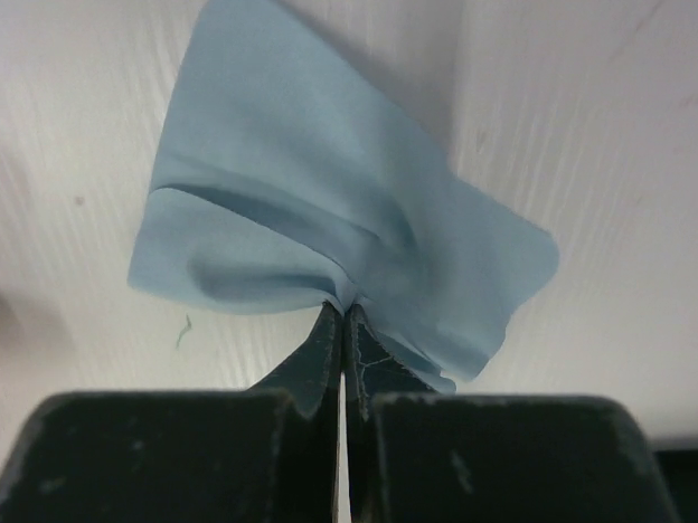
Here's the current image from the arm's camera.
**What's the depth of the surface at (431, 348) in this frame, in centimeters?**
~15.9 cm

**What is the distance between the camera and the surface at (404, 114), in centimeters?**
~11.9 cm

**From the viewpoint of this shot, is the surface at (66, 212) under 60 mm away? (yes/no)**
No

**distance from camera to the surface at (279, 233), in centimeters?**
~13.8 cm

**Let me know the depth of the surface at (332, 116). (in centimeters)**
~11.9 cm

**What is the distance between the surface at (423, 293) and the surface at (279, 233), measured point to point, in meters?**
~0.052 m

